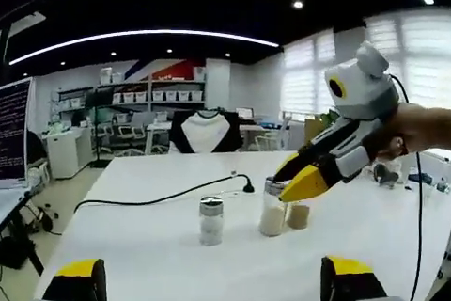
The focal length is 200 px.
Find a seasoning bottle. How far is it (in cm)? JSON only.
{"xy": [274, 209], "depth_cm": 38.9}
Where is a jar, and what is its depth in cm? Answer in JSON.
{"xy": [299, 209], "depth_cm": 42.4}
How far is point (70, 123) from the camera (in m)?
4.26
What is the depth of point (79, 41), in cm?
269.5
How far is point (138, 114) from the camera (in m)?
4.22
